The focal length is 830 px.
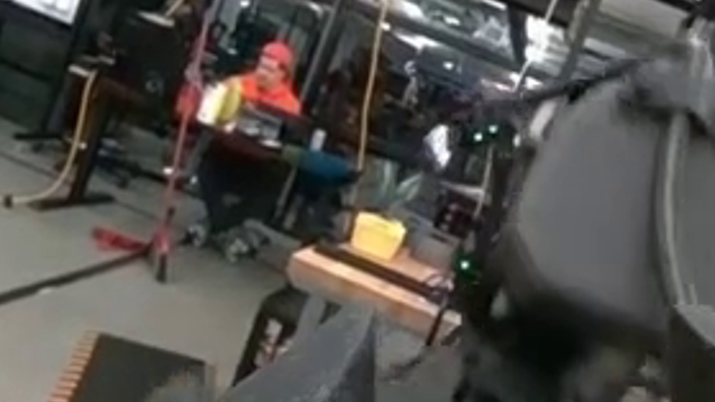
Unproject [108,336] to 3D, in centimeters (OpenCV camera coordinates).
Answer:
(-92.6, 51.4, 324.8)

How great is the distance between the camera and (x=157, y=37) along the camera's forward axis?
440.5 cm

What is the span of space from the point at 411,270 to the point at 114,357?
1239mm

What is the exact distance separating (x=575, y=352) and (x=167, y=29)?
439.4 cm

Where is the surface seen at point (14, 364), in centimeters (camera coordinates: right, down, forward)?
(-110.1, 53.2, 281.5)

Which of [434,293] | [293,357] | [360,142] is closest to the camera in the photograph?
[293,357]

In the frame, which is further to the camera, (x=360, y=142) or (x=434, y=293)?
(x=360, y=142)

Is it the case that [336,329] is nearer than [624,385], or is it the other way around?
[336,329]

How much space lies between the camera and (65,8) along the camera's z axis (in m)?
5.248

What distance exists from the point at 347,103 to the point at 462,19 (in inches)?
34.29

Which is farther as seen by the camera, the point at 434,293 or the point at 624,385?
the point at 434,293

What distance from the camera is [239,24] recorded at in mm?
5100

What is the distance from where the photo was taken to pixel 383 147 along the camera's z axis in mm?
5090

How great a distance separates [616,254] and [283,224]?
15.871 feet

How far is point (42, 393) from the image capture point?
269.4 cm

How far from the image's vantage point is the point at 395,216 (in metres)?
2.884

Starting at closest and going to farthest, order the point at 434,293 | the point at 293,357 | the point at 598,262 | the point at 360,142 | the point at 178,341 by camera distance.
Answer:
the point at 293,357 < the point at 598,262 < the point at 434,293 < the point at 178,341 < the point at 360,142

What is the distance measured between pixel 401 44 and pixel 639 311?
195.26 inches

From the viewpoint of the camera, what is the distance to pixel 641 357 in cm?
20.8

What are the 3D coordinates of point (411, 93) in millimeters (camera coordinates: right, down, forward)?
(342, -656, 5064)

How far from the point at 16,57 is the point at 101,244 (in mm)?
1807

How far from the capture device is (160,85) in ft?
14.525

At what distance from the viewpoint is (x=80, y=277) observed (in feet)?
12.360
